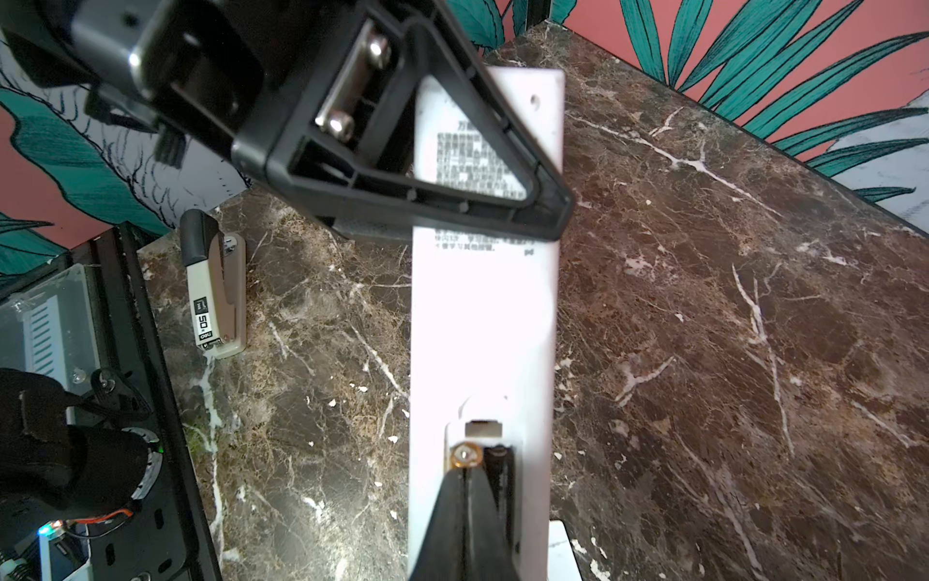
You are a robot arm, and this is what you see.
In Hebrew reading order, which of the battery @ column 466, row 455 or the stapler would be read first? Format: JSON
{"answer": "the battery"}
Which would survive longer if the image were gradually cropped from the right: the stapler or the battery @ column 466, row 455? Format: JSON
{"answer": "the stapler"}
Viewed upside down, would the stapler look higher in the photo than the battery @ column 466, row 455? Format: JSON
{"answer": "no"}
